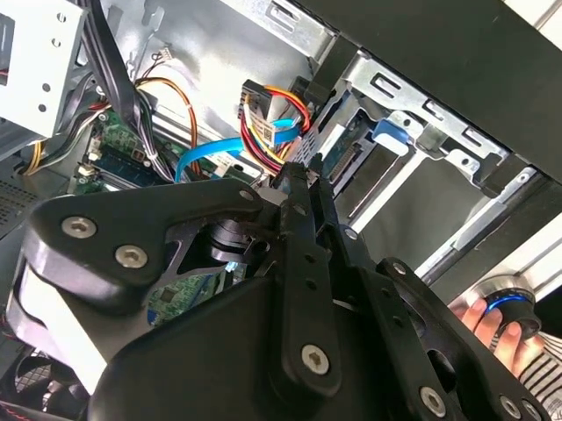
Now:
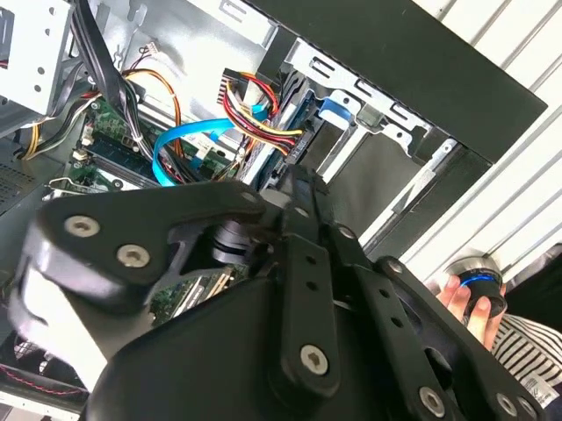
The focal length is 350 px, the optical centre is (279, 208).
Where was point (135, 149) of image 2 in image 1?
[146, 164]
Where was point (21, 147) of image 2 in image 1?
[22, 161]
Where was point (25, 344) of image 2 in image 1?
[26, 373]
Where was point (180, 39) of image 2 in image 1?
[197, 44]
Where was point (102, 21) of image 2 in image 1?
[113, 26]
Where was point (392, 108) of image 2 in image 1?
[465, 132]
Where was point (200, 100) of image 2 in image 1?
[218, 111]
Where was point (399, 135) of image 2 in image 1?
[464, 162]
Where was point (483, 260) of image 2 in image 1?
[514, 279]
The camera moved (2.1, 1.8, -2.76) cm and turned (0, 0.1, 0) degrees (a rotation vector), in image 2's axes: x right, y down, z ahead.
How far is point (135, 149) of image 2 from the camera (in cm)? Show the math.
Match in image 1: (146, 164)
Lens distortion: small
With the camera's turn undone = (146, 164) rotated by (0, -0.1, 0) degrees = (145, 164)
Shift in y = 164 - 149 = 15 px
Pixels from centre = 164 - 208 = -44 px
Depth = (focal length * move down - pixels from centre * move ahead) / shift = (350 * 1.8 - (-44) * (-2.76)) / 15 = (630 - 121.44) / 15 = 508.56 / 15 = 33.9 cm
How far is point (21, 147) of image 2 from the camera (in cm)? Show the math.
Match in image 1: (22, 161)
Lens distortion: small
With the camera's turn undone = (22, 161) rotated by (0, -0.1, 0) degrees = (21, 161)
Shift in y = 161 - 147 = 14 px
Pixels from centre = 161 - 208 = -47 px
Depth = (focal length * move down - pixels from centre * move ahead) / shift = (350 * 1.8 - (-47) * (-2.76)) / 14 = (630 - 129.72) / 14 = 500.28 / 14 = 35.7 cm
